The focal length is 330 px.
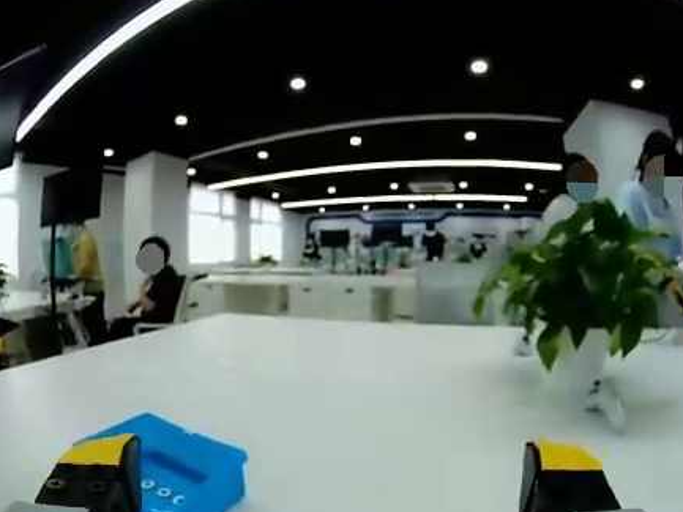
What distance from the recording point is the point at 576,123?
275.0cm

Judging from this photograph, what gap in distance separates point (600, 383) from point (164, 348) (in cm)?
99.5

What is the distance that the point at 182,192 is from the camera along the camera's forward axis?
428.0 centimetres

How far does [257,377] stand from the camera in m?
0.627

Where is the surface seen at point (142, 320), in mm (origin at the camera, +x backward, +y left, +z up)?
(-1884, 1307, -404)

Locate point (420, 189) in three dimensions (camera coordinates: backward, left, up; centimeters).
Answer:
(-513.1, -125.1, 106.2)

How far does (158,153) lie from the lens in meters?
3.840

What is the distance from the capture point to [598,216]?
419 millimetres

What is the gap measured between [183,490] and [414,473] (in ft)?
0.834

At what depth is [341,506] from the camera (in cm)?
25.8

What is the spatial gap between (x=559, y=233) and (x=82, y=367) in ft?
3.377

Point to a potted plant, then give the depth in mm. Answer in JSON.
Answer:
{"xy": [585, 281], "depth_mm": 389}

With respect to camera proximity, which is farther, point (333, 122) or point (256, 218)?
point (256, 218)

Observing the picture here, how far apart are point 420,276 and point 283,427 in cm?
151.3

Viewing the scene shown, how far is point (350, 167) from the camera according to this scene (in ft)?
16.444

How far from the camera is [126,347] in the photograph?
2.519 feet

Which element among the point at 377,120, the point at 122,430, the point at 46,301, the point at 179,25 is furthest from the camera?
the point at 377,120

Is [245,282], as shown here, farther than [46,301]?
Yes
